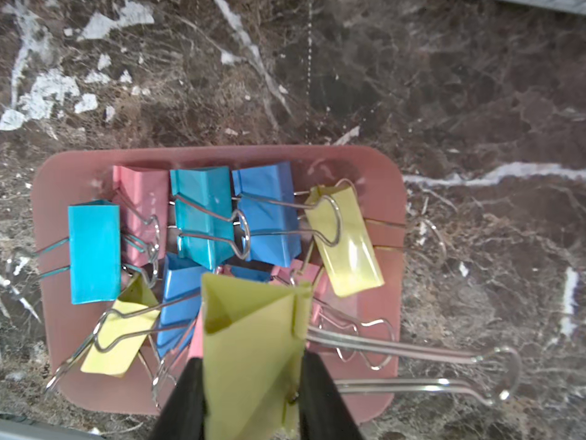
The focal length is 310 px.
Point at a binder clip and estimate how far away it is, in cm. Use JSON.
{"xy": [206, 214], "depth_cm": 16.5}
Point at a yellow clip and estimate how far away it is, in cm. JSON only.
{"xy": [111, 362], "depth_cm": 17.7}
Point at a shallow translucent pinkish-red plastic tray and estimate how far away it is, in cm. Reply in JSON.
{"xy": [382, 195], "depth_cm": 18.3}
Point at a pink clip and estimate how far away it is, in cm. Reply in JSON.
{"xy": [142, 185], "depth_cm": 16.9}
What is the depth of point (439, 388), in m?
0.18
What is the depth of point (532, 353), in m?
0.19
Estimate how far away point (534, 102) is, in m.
0.17
